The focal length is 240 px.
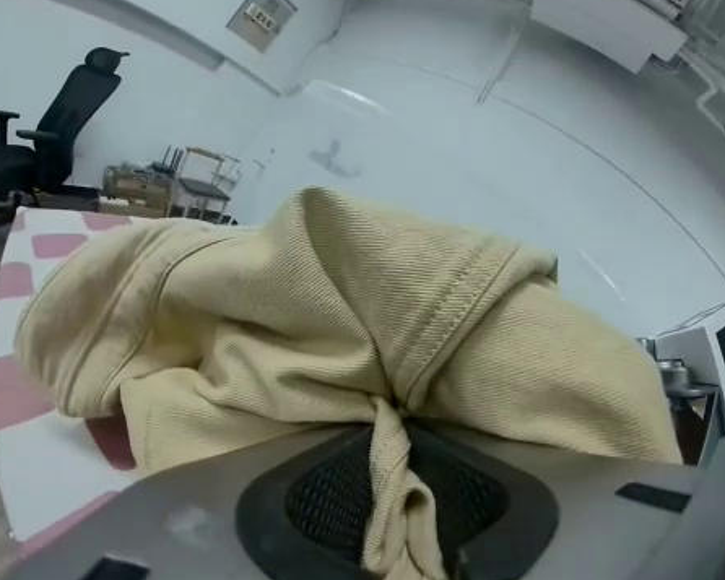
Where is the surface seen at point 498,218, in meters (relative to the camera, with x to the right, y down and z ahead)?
(0.878, -0.477, 1.434)

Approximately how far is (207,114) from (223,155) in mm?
432

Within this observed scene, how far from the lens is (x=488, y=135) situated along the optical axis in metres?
1.40

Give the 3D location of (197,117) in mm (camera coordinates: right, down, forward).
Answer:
(-1461, -1500, 1709)

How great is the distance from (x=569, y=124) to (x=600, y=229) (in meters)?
0.76

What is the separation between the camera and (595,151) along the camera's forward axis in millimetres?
1085

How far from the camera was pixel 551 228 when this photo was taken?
1285 millimetres

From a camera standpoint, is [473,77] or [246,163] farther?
[246,163]

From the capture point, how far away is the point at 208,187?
184.3cm

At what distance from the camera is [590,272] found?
3.895ft

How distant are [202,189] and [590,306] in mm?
2950

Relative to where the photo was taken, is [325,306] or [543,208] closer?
[325,306]

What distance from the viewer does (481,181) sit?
1456 mm

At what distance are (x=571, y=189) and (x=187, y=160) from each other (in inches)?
113.87

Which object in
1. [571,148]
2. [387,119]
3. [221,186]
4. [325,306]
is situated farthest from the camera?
[221,186]

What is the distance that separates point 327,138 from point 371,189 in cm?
66.0

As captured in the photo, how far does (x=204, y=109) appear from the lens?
1699 millimetres

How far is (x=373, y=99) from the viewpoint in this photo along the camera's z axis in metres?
1.74

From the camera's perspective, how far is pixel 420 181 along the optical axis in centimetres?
163.8

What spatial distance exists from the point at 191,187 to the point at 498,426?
2.27 metres

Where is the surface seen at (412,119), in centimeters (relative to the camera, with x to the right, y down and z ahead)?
(34.9, -129.2, 162.0)

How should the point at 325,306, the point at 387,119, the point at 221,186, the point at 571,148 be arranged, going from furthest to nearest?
1. the point at 221,186
2. the point at 387,119
3. the point at 571,148
4. the point at 325,306

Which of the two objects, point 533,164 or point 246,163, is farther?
point 246,163
